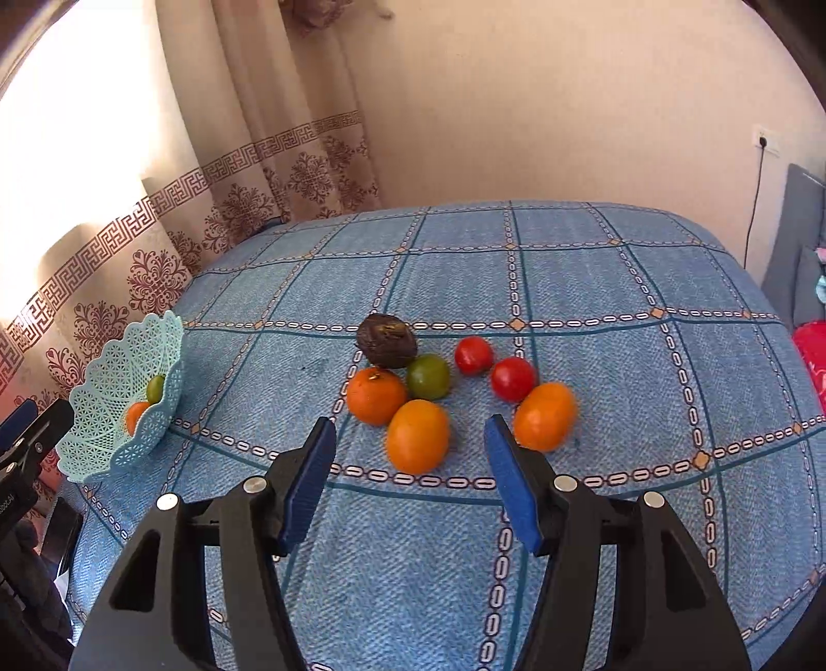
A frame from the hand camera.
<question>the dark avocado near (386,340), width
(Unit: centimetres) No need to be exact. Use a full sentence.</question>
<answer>A grasp on the dark avocado near (386,340) requires a jaw opening of about 4 cm.</answer>
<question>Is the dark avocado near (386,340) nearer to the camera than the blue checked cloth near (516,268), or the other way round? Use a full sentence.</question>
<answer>Between the blue checked cloth near (516,268) and the dark avocado near (386,340), the one that comes first in depth is the dark avocado.</answer>
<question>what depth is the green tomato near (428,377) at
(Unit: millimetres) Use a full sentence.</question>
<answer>Seen from the camera, the green tomato near (428,377) lies at a depth of 202 mm.</answer>
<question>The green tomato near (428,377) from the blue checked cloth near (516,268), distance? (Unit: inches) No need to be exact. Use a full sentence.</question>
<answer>The real-world distance between the green tomato near (428,377) and the blue checked cloth near (516,268) is approximately 6 in.</answer>
